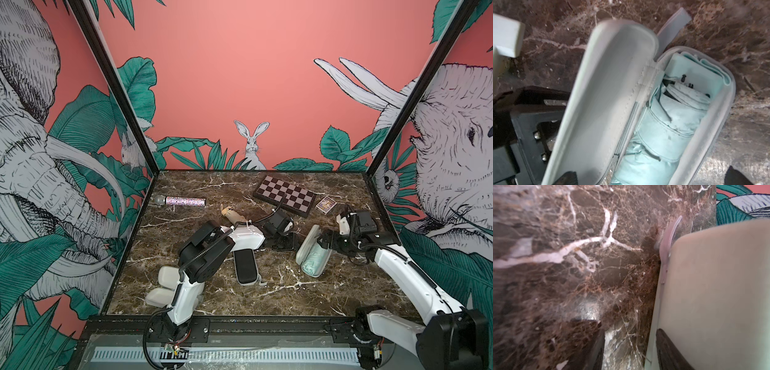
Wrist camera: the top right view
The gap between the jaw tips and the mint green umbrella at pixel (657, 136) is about 2.2 in.
